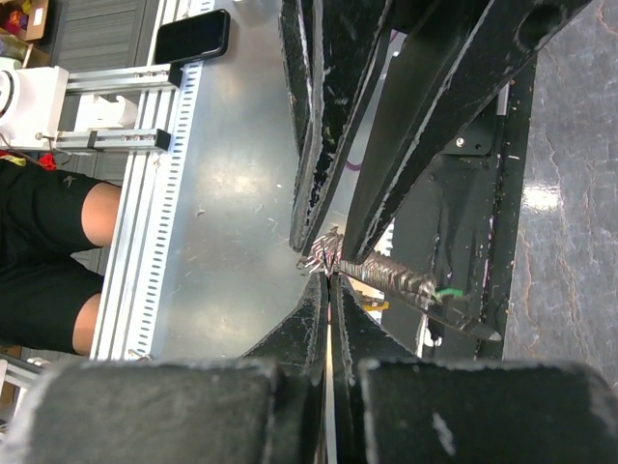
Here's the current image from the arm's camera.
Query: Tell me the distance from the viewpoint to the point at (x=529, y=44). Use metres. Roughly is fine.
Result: Approximately 0.08 metres.
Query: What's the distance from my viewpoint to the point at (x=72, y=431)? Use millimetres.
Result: The camera is 31 millimetres from the point at (x=72, y=431).
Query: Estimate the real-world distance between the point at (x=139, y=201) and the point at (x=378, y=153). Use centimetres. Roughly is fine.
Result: 66 centimetres or so.
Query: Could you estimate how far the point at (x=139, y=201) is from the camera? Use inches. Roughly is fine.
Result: The depth is 28 inches.
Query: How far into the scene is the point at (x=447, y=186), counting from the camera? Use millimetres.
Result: The camera is 485 millimetres from the point at (x=447, y=186).
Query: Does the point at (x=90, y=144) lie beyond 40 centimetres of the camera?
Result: Yes
